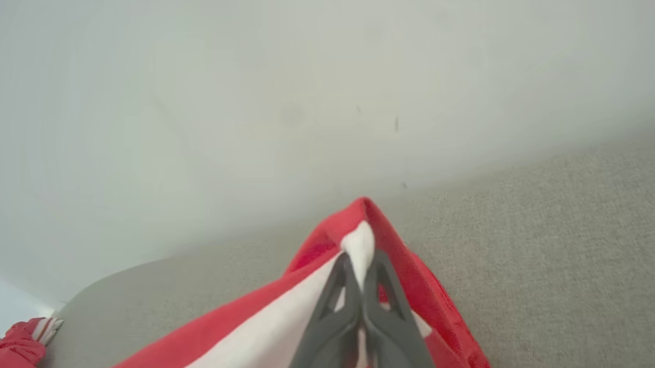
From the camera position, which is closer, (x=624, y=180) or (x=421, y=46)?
(x=624, y=180)

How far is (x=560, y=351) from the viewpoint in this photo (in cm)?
16.5

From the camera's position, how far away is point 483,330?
0.196 meters

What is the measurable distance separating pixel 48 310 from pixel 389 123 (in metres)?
1.067

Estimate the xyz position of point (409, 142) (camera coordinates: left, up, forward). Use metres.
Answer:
(-0.100, 0.050, 0.471)

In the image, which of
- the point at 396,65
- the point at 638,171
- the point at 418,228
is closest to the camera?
the point at 638,171

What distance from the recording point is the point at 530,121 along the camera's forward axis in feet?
1.363

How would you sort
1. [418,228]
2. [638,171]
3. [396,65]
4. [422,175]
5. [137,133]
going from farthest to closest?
[137,133] > [422,175] > [396,65] > [418,228] > [638,171]

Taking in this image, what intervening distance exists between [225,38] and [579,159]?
374 millimetres

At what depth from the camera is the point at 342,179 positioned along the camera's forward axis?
0.531 m

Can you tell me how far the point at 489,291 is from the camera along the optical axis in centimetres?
21.4

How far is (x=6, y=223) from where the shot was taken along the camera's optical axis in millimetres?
808

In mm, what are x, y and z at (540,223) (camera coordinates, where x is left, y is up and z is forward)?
(-139, -24, 235)

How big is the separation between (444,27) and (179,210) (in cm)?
48.0

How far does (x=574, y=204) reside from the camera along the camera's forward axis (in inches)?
9.15

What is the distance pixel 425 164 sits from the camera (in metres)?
0.483

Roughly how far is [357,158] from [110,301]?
0.378 m

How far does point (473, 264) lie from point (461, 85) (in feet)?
0.795

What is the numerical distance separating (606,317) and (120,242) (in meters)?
0.785

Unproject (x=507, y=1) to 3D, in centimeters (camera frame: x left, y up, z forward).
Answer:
(-16.4, 16.6, 36.2)

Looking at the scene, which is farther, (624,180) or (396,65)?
(396,65)

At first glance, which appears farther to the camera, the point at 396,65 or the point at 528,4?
the point at 396,65

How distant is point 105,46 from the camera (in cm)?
50.6
